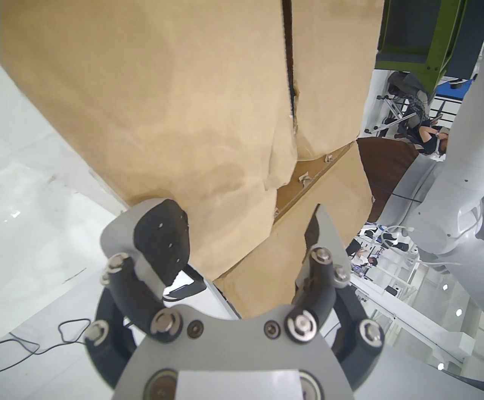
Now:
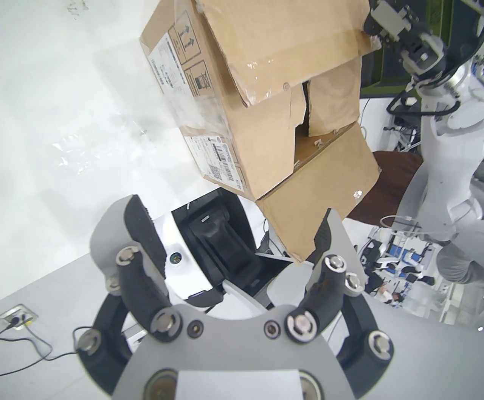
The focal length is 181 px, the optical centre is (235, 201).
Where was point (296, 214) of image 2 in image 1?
[268, 283]
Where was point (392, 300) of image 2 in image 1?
[368, 263]
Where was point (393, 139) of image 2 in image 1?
[384, 108]
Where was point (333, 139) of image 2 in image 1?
[324, 170]
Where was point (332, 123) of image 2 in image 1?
[324, 146]
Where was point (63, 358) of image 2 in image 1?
[53, 350]
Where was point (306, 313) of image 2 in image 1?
on the gripper
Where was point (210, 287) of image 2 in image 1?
[191, 280]
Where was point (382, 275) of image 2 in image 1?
[359, 240]
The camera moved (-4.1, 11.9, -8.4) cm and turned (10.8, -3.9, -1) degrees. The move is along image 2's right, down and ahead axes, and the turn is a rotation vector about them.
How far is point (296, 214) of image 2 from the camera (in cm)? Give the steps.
Match in image 1: (268, 283)
Lens distortion: small
Without the rotation = (268, 283) rotated by (-10.8, 3.9, 1) degrees = (284, 331)
Shift in y = 331 - 214 = 117 px
Pixels from centre = 331 - 201 = 130 px
Depth = (focal length * move down - pixels from centre * move ahead) / shift = (181 * 11.9 - 130 * (-8.4)) / 117 = (2153.9 - (-1092)) / 117 = 3245.9 / 117 = 27.7 cm
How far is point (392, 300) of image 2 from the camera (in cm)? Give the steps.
Match in image 1: (368, 263)
Lens distortion: too large to triangulate
Estimated depth ≈ 402.0 cm
